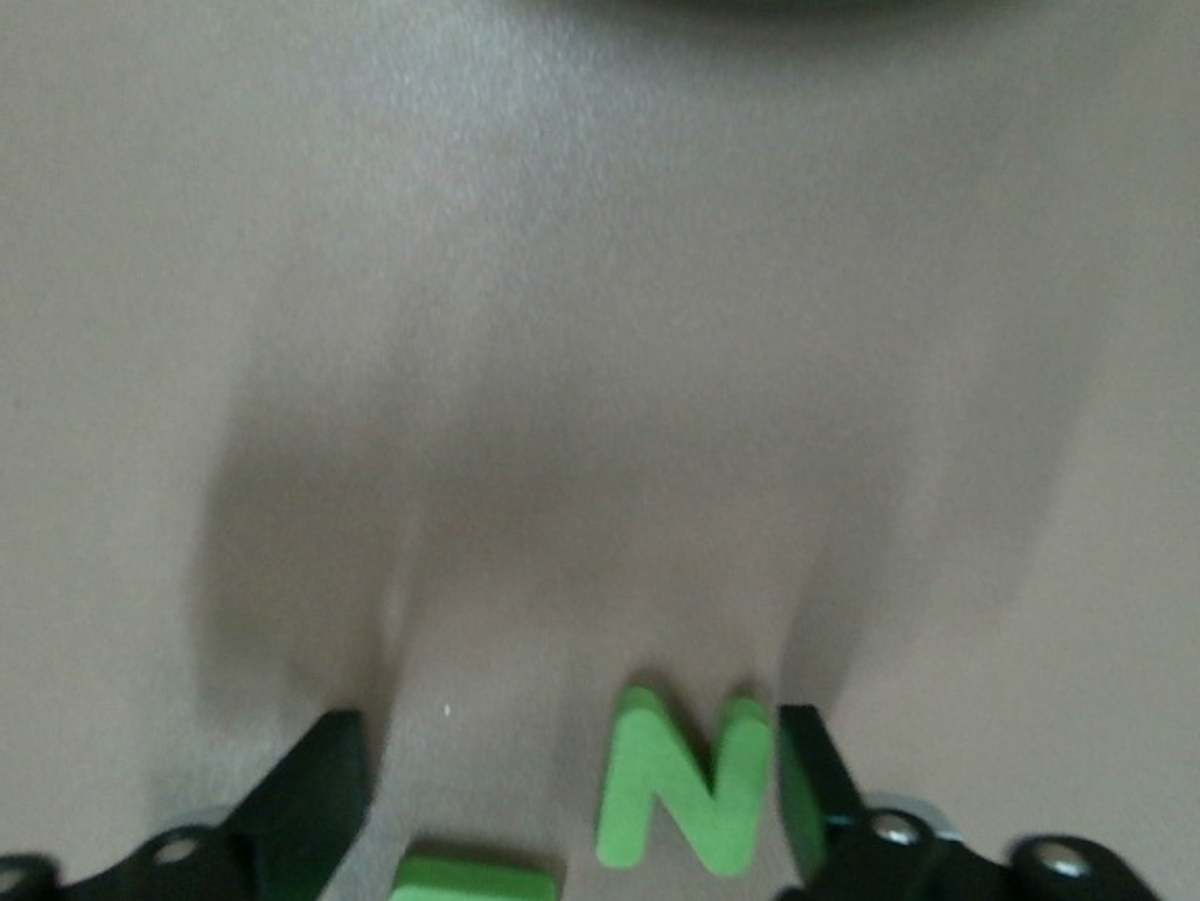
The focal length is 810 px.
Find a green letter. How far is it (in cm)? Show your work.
Location: (652, 765)
Edges: (607, 775), (762, 792)
Apparent size = sqrt((762 - 607)^2 + (792 - 775)^2) = 156 px
Real size: about 2.9 cm
Depth = focal length * real size / apparent size = 810 * 2.9 / 156 = 15.1 cm
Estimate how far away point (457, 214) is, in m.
0.136
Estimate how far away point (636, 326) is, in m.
0.142
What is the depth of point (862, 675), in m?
0.156
